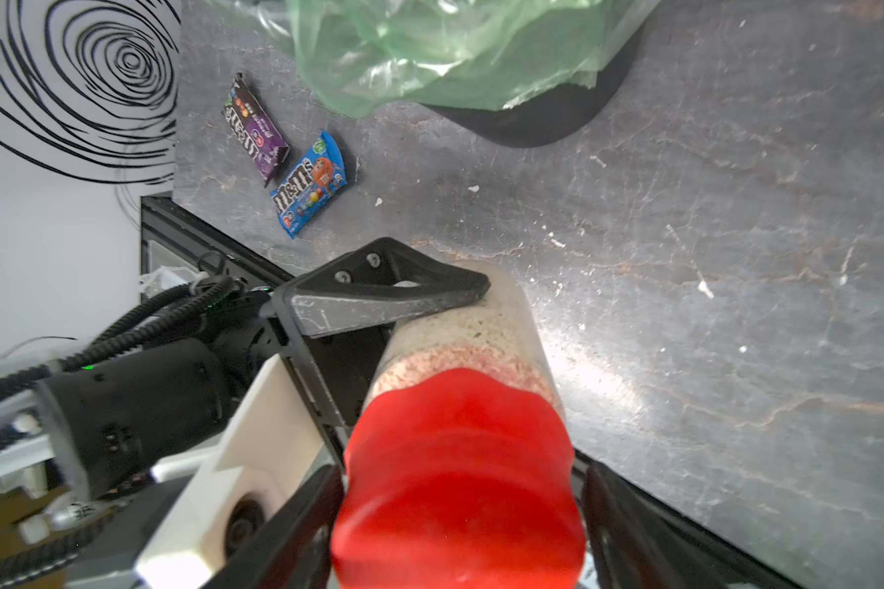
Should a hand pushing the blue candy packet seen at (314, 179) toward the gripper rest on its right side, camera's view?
no
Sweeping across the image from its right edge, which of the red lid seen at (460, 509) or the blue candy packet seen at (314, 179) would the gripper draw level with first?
the red lid
